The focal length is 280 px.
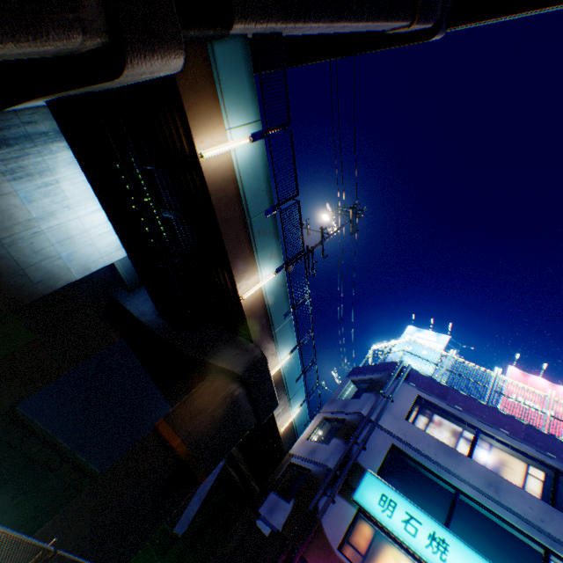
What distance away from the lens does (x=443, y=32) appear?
15.0m

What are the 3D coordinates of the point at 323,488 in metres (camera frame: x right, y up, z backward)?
(1.70, -8.45, -11.48)

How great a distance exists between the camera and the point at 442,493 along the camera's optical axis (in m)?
11.6

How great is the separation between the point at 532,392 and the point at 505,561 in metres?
8.99

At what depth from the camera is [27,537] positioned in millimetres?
4945

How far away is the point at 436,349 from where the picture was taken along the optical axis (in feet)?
54.5

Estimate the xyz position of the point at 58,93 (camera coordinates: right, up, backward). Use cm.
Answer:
(-515, 434, -650)

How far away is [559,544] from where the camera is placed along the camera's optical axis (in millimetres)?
9562

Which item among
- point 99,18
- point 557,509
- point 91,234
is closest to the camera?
point 99,18

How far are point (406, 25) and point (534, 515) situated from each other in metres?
20.5

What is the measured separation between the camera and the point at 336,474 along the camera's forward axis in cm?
1213

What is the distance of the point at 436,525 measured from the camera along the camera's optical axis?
1032 centimetres

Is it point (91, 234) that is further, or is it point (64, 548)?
point (91, 234)

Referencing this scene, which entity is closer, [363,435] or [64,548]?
[64,548]

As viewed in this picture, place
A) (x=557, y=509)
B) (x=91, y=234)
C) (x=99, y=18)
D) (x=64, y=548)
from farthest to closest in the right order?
(x=91, y=234) > (x=557, y=509) > (x=64, y=548) > (x=99, y=18)

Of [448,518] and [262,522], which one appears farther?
[262,522]

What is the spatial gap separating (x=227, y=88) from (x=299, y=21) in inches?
117

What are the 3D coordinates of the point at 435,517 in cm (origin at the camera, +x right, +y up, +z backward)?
(603, -928, -1106)

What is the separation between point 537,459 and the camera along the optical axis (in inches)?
459

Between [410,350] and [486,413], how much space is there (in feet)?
18.4

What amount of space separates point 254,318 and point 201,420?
13.9ft

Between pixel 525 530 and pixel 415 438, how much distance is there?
13.7 feet

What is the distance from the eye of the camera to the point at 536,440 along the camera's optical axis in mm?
12141
